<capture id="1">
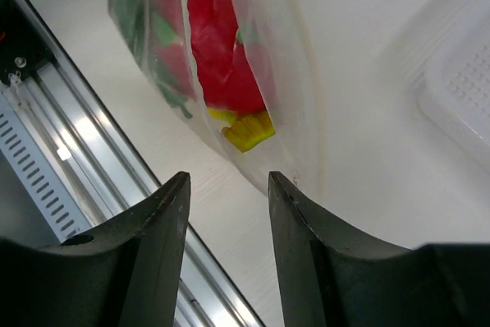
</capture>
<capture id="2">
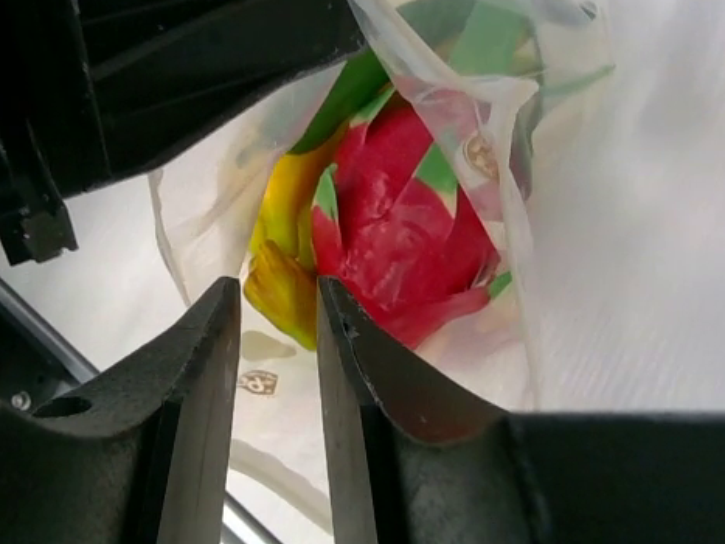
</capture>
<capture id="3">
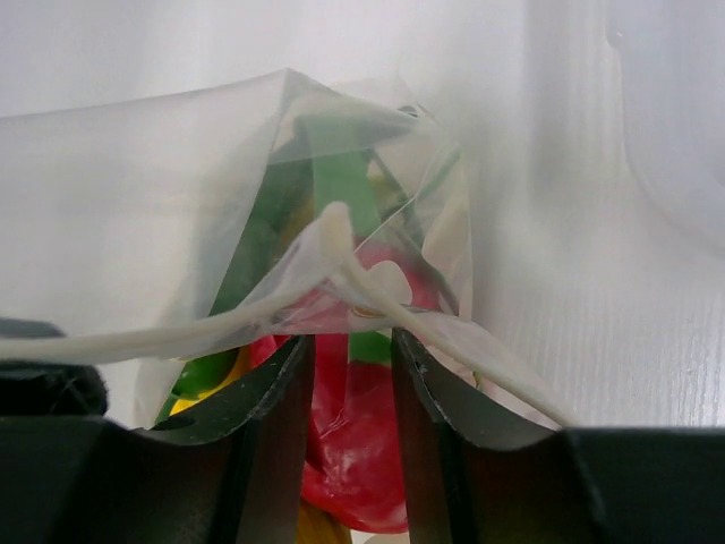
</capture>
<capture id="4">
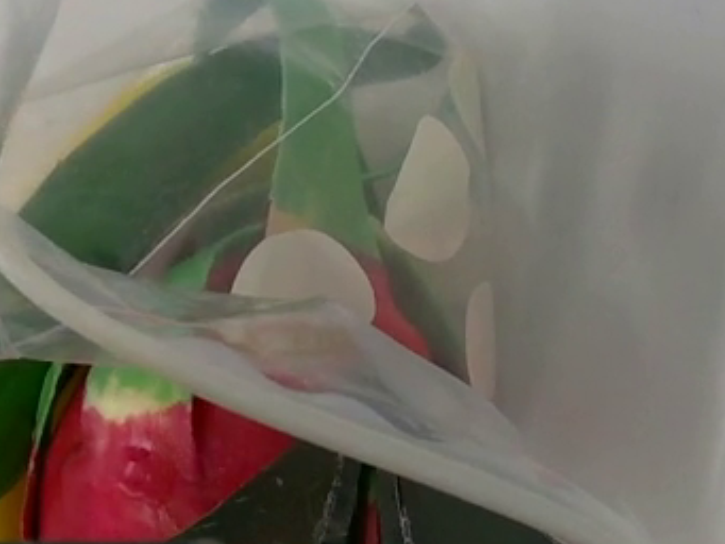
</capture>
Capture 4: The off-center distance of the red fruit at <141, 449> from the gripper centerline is 40 millimeters to the left.
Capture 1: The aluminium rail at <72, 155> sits 309 millimeters from the gripper's fingertips.
